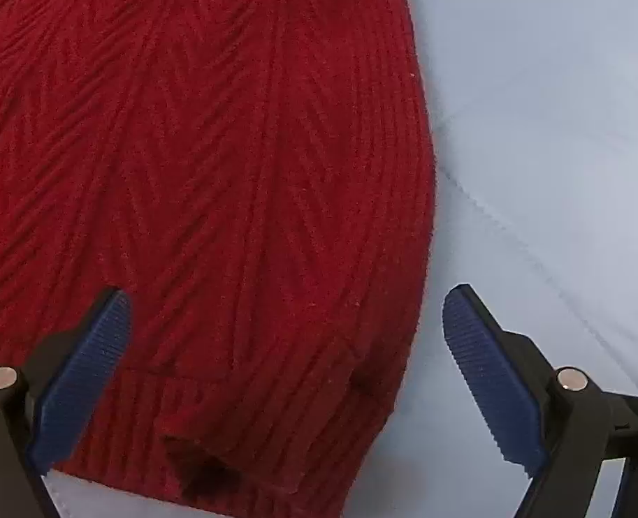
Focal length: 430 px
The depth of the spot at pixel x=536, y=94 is 252 millimeters.
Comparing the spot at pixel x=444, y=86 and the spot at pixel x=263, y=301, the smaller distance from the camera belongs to the spot at pixel x=263, y=301.
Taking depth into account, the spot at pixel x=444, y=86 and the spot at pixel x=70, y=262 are 228 millimeters apart.
